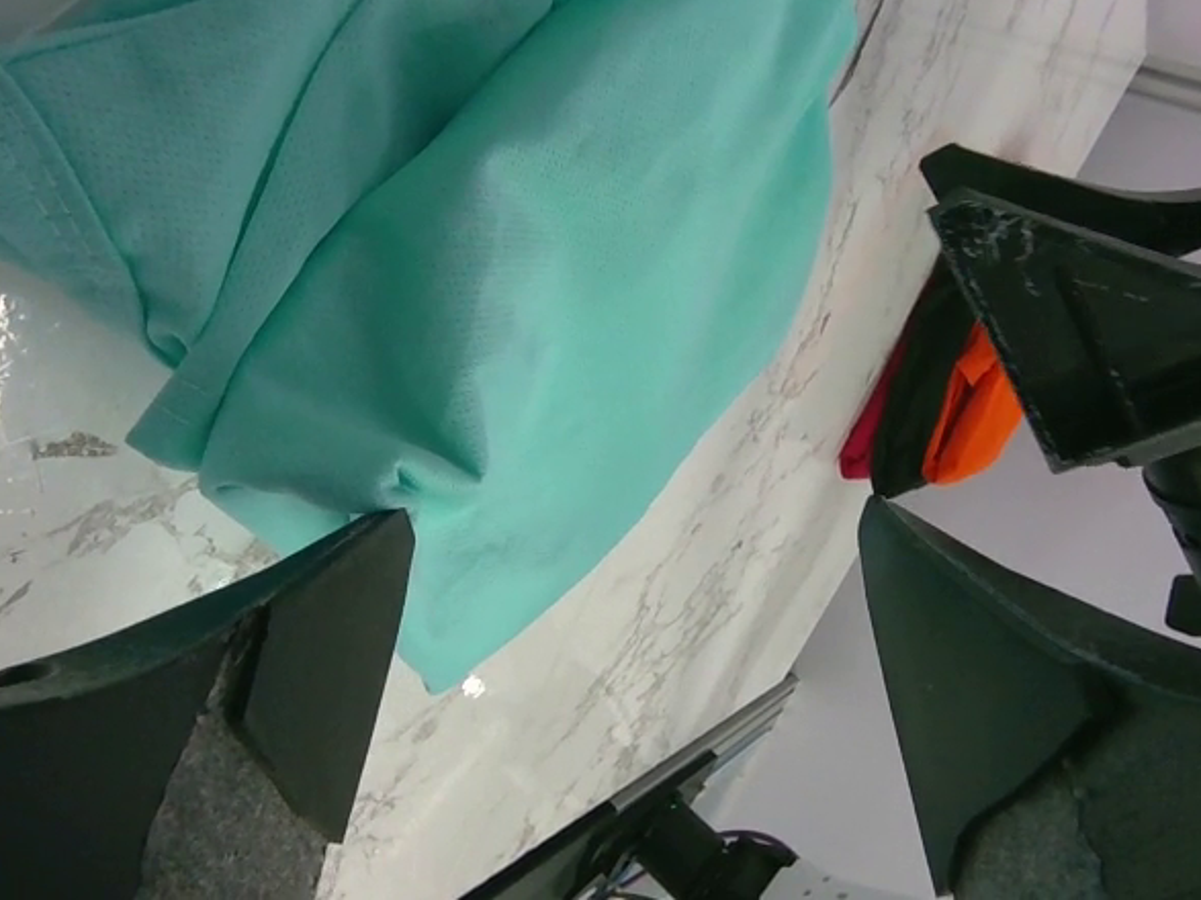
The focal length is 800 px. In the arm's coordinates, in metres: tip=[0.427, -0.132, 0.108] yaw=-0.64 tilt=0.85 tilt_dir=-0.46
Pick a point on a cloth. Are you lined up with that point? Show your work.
Cloth: pixel (453, 199)
Where the gripper would land if lowered vertically: (512, 431)
Offset right in the image ≈ 0.010 m, ignoring height (the point only appears left of the landing spot because of the viewpoint)
Offset up in the image ≈ 0.041 m
Image right, in the arm's axes = (cos(yaw), sin(yaw)) = (cos(-0.64), sin(-0.64)) = (0.802, -0.597)
Image up, in the arm's axes = (-sin(yaw), cos(yaw)) = (0.597, 0.802)
Move = offset right · image right + offset up · image up = 0.010 · (0.802, -0.597) + 0.041 · (0.597, 0.802) = (0.032, 0.027) m
Target = tip + move = (0.427, -0.132) + (0.032, 0.027) = (0.459, -0.105) m
Distance to move = √(0.032² + 0.027²) = 0.042 m
Lined up (within 0.02 m)? 0.042 ≥ 0.02, so no
